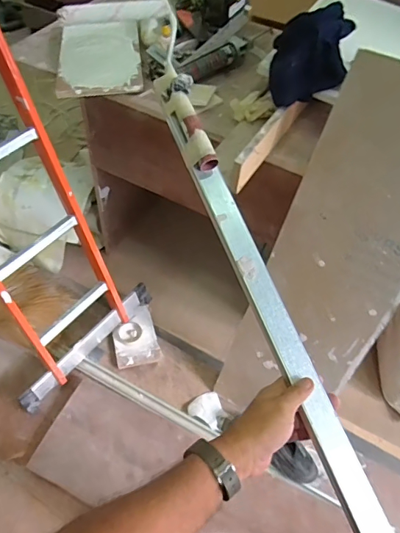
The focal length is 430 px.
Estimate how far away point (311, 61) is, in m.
0.893
